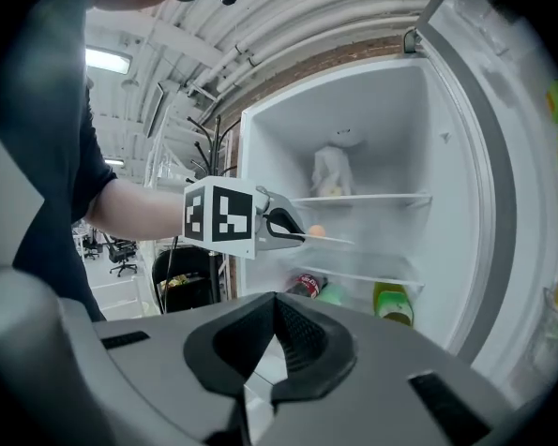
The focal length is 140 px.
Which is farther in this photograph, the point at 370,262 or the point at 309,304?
the point at 370,262

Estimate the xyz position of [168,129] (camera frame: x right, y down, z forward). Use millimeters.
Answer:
(-842, -716, 806)

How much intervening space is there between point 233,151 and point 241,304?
149.6 cm

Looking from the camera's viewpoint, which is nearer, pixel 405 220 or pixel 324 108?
pixel 324 108

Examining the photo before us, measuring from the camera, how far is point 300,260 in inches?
22.76

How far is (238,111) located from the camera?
127.9 cm

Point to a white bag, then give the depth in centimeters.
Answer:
[330, 170], 45.5 centimeters

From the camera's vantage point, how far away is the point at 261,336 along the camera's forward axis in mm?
85

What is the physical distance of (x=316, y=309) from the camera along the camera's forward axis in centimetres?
7.9

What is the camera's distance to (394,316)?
0.815 ft

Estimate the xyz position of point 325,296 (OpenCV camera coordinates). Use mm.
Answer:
(178, 279, 485)

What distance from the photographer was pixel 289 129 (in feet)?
1.292

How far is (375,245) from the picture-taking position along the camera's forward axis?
51.8 centimetres

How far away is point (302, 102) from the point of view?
0.281 m

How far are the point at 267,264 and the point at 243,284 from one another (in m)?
0.097

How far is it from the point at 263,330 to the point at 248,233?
0.332 feet

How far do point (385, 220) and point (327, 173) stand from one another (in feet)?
1.015

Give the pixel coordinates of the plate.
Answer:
[330, 240]

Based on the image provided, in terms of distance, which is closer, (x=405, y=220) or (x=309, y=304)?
(x=309, y=304)
